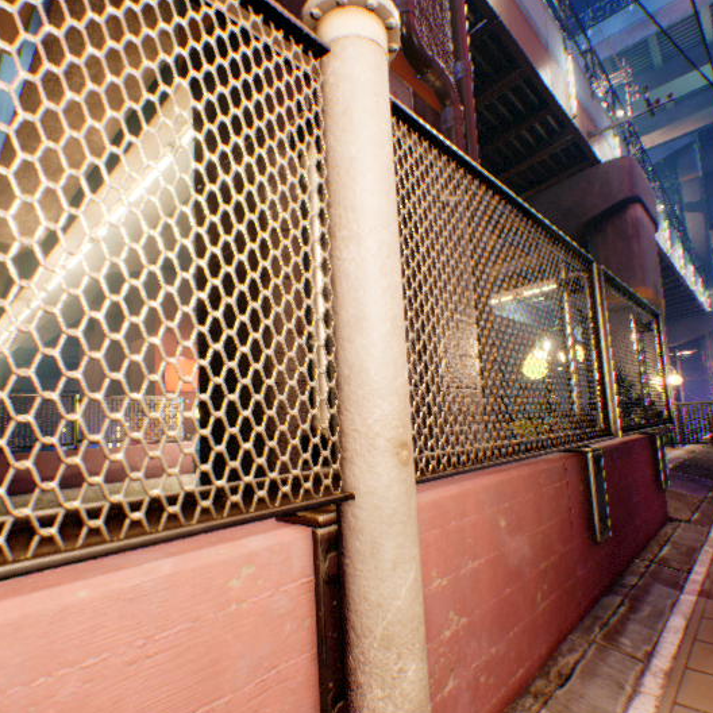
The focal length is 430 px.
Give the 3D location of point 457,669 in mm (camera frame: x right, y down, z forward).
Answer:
(378, 1175, 1540)

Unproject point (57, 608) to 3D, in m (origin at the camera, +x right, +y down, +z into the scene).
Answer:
(-0.53, 0.45, 0.75)

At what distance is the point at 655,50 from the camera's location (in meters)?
29.1

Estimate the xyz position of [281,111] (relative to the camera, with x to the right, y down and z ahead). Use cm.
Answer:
(-18, -58, 108)

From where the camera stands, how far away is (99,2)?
6040 millimetres

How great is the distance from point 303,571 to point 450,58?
6.27 metres

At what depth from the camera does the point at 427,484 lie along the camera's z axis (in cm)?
179

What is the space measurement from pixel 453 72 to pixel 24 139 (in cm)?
808

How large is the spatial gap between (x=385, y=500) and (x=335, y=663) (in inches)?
18.3

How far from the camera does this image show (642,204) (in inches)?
564

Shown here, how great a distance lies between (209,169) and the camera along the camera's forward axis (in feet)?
13.3

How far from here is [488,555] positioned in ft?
5.95

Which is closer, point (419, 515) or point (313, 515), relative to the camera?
point (313, 515)

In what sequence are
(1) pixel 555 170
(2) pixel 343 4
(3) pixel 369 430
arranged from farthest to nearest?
(1) pixel 555 170 → (2) pixel 343 4 → (3) pixel 369 430

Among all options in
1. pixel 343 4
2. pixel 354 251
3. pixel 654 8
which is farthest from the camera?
pixel 654 8

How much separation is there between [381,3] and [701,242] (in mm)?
48830

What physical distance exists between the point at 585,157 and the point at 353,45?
1624cm

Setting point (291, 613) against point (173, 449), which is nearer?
point (291, 613)

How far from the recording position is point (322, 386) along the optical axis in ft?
4.14

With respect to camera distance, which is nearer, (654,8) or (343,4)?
(343,4)

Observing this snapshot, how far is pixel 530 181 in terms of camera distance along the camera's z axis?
51.5ft

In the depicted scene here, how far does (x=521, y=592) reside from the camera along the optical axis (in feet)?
6.51

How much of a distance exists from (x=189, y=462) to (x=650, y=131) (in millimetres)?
42011
